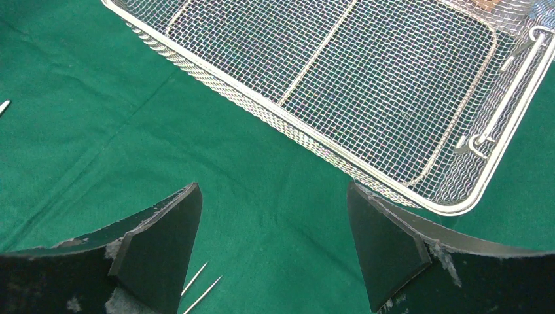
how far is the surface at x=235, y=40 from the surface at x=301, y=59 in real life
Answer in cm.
about 7.4 cm
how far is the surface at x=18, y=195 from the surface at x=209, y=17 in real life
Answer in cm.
about 26.1 cm
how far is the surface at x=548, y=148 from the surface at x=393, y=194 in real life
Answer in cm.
about 16.6 cm
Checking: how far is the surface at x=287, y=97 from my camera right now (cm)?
about 28.4 cm
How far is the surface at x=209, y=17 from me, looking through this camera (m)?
about 0.310 m
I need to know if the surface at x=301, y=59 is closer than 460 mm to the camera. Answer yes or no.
yes
